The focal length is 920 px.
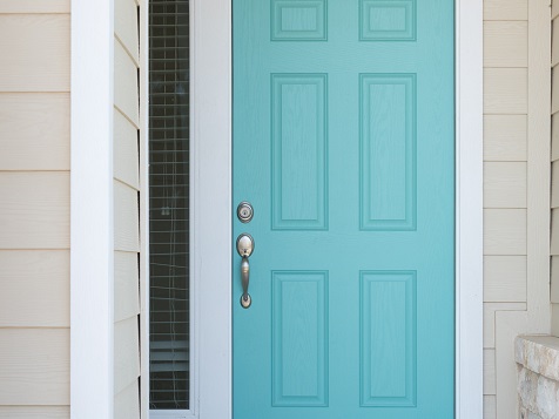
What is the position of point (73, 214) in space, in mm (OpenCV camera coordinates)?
(-473, 11, 2075)

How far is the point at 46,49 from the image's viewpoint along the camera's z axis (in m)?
2.12

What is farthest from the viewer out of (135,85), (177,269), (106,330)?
(177,269)

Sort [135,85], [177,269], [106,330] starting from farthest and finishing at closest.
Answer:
[177,269] > [135,85] > [106,330]

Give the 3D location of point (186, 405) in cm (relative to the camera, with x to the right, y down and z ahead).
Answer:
(-34, 72, 334)

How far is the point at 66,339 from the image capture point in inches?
82.0

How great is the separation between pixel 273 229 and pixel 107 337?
4.54 feet

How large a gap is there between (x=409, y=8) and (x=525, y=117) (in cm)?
58

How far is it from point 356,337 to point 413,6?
49.0 inches

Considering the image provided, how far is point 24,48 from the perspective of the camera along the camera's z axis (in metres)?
2.13

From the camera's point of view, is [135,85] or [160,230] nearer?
[135,85]

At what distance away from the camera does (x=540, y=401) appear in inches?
122

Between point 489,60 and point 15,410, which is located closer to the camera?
point 15,410

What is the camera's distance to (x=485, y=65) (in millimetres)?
3408

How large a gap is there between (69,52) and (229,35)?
1328 mm

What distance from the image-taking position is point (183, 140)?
11.0ft

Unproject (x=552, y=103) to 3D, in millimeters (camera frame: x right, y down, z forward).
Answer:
(985, -383, 3402)

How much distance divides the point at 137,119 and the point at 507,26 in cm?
155

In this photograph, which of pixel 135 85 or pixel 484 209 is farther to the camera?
pixel 484 209

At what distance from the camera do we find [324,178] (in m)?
3.40

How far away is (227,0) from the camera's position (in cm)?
338

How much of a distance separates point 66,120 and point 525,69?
6.32 feet

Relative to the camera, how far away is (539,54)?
3.41 m
